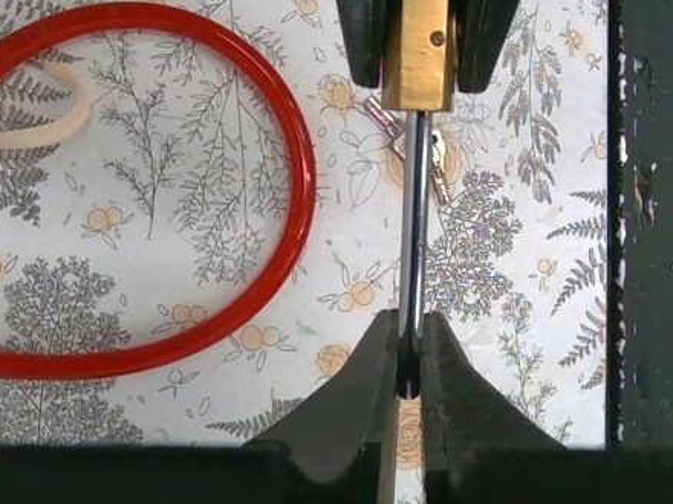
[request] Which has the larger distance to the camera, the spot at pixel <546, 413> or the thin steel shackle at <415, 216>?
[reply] the spot at pixel <546, 413>
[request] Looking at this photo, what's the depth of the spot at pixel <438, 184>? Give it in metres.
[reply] around 0.346 m
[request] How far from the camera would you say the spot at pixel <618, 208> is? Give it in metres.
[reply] around 0.358 m
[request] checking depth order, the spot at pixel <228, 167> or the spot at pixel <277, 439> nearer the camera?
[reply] the spot at pixel <277, 439>
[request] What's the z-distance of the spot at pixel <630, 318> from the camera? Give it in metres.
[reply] around 0.360 m
